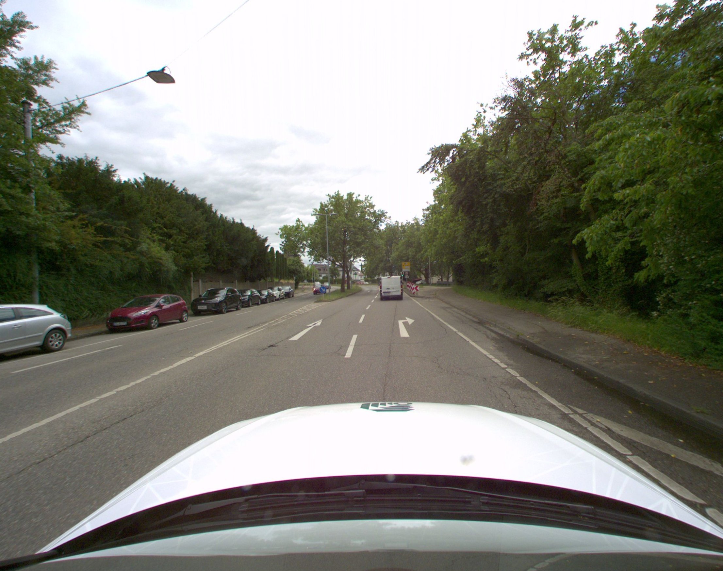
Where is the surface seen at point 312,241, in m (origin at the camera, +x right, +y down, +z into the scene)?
(-5.90, -5.29, 39.40)

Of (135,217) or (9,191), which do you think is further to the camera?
(135,217)

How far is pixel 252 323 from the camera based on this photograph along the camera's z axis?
13570 millimetres

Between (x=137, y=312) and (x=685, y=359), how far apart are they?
17.0 metres

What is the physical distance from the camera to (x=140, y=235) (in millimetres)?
18585

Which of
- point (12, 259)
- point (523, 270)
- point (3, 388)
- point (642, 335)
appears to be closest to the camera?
point (3, 388)

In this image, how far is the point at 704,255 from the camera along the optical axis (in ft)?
16.8

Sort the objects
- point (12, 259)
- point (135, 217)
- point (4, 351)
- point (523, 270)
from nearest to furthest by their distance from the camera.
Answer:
point (4, 351)
point (12, 259)
point (135, 217)
point (523, 270)

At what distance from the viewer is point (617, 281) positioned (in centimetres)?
923

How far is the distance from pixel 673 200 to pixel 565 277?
7.16 metres

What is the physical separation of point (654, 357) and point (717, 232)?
2.46m

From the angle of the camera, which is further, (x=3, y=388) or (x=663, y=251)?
(x=3, y=388)

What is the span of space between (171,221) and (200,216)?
3021 mm

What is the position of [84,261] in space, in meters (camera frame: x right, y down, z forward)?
(-11.85, -1.01, 14.50)

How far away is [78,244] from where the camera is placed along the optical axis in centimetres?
1347

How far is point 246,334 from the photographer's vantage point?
10.4 meters

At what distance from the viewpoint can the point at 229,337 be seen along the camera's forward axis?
1009 cm

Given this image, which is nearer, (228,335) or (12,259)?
(228,335)

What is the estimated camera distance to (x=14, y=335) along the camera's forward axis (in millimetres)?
8528

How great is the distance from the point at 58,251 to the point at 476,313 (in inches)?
667

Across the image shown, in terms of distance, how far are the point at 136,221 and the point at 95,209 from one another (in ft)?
6.92

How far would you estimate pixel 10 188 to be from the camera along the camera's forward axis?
1095 centimetres

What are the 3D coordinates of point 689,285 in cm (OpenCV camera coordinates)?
(580, -1, 521)
